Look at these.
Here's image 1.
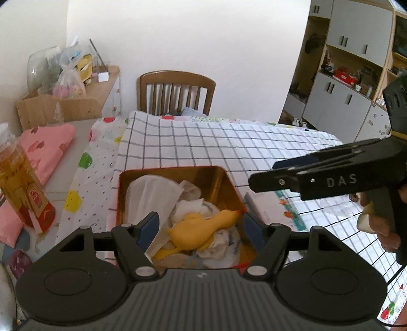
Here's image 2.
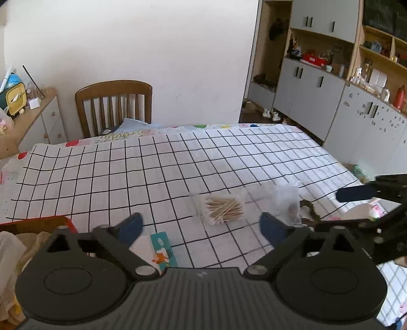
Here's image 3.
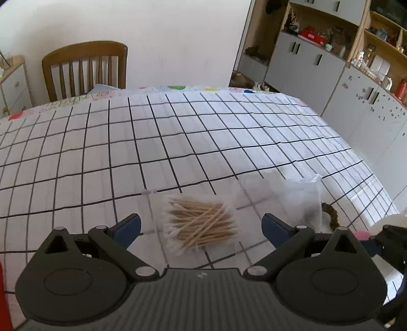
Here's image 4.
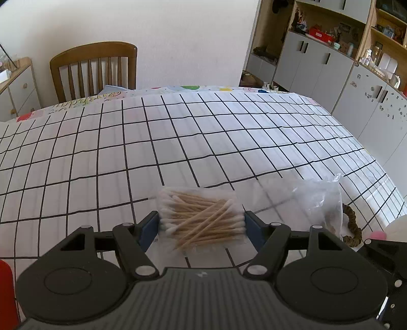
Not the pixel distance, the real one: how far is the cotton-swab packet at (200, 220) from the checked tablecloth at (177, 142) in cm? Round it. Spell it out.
Fifteen centimetres.
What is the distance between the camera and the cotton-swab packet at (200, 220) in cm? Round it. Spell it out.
Fourteen centimetres.
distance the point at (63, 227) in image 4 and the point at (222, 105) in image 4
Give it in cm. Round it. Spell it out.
Thirty-three centimetres.
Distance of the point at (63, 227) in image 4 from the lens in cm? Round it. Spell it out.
Fifteen centimetres.
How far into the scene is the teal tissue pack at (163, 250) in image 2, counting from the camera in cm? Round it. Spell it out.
Twenty-four centimetres.
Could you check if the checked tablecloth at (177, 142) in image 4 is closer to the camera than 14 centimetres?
No.
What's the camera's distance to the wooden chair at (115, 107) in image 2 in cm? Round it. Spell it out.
Ninety-nine centimetres.
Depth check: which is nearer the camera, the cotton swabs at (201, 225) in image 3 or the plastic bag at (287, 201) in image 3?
The cotton swabs.
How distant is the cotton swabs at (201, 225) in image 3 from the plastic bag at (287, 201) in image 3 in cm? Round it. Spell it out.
Thirteen centimetres.
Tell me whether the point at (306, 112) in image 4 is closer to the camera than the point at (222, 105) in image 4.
No.
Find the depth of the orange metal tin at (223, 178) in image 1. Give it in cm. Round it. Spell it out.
Thirty-four centimetres.
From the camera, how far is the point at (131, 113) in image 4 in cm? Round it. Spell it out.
Twenty-nine centimetres.
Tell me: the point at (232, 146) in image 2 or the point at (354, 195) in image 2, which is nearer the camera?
The point at (354, 195) in image 2.
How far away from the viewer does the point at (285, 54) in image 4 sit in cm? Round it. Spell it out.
One hundred ninety-four centimetres.
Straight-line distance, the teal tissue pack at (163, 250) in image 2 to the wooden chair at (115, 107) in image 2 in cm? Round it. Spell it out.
One hundred centimetres.
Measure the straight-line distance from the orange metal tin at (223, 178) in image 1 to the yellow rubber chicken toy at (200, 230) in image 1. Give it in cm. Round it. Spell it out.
Twelve centimetres.
